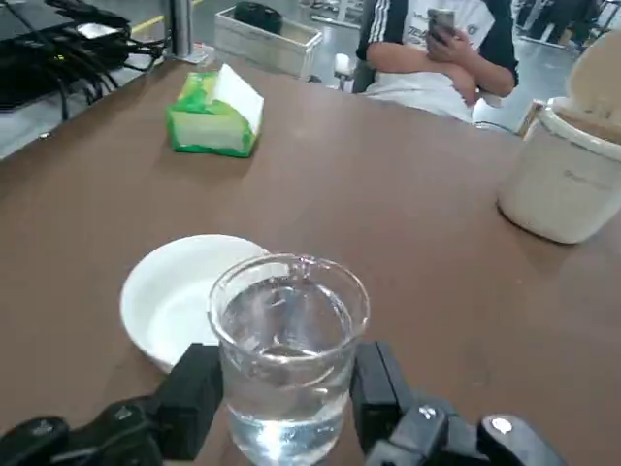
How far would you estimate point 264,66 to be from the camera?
5.569ft

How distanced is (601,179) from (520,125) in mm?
2773

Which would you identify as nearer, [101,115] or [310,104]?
[101,115]

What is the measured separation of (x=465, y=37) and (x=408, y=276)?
1045 millimetres

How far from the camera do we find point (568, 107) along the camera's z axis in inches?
18.38

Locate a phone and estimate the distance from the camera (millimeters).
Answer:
(441, 23), 1050 millimeters

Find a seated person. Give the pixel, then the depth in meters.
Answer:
(441,58), 1.161 meters

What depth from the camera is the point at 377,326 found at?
0.329 m

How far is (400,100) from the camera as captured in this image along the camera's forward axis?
46.78 inches

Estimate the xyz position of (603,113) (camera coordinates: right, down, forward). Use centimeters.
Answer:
(36.1, -15.5, 46.4)

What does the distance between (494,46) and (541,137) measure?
40.72 inches

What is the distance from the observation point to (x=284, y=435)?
0.128m

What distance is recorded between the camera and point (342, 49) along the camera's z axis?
11.961 feet

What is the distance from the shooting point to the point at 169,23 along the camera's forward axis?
660 millimetres

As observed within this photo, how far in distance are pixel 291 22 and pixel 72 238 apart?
1.764m

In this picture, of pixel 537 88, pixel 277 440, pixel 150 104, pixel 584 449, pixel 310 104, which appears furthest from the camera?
pixel 537 88

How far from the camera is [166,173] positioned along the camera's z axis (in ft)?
1.435

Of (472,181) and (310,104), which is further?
(310,104)

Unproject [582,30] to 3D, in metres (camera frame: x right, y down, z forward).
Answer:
(3.246, -2.491, 4.496)
